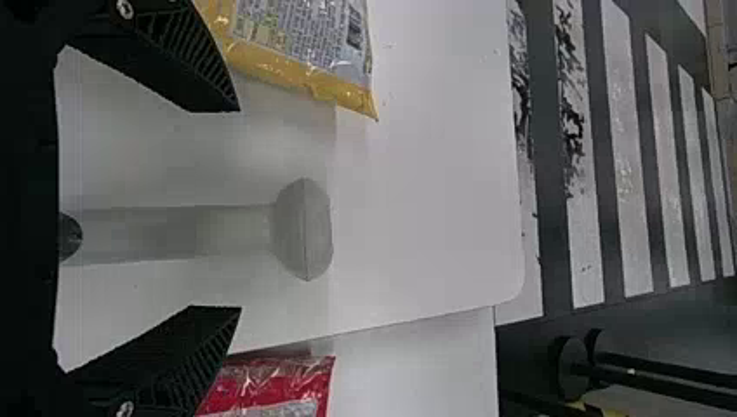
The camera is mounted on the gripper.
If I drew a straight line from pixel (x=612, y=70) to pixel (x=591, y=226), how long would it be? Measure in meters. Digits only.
1.31

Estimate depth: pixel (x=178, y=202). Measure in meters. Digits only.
0.25

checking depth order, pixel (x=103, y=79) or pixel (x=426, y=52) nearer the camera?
pixel (x=103, y=79)

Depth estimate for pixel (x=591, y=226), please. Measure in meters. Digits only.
2.30

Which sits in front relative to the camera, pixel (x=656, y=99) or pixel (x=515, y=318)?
pixel (x=515, y=318)

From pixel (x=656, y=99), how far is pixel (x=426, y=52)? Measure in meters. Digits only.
3.89

